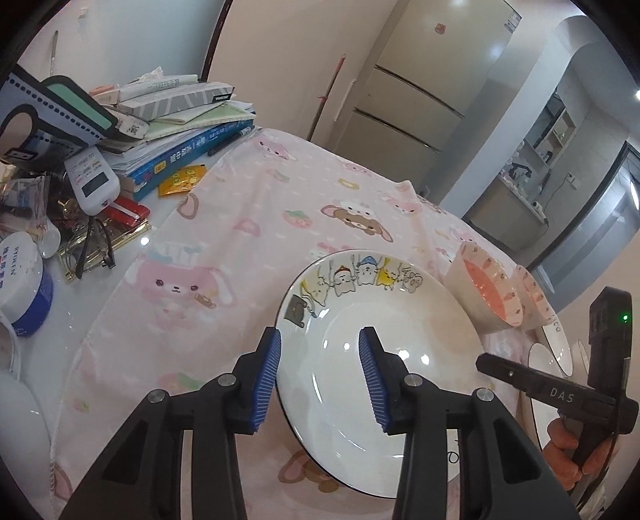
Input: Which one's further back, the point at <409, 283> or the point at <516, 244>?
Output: point at <516, 244>
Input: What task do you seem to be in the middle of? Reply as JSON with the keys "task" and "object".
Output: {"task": "handling dishes on a table", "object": "white plate with cartoon animals"}
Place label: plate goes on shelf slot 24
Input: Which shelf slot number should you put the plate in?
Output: Slot 24
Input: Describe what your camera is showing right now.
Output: A black gripper with blue-tipped jaws reaches toward a white plate with cartoon animals on its rim, set on a pink cartoon-print cloth, with bowls to the right, clutter to the left and a second handheld gripper at the right edge.
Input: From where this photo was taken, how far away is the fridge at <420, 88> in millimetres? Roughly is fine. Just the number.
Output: 830
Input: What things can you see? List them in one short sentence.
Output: I can see a white plate, patterned bowls, a pink cartoon cloth, a stack of books and boxes, a white handheld device, a tub with a blue rim and two black grippers.
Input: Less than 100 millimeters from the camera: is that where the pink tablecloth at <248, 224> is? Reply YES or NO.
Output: NO
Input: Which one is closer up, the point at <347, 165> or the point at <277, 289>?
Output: point at <277, 289>
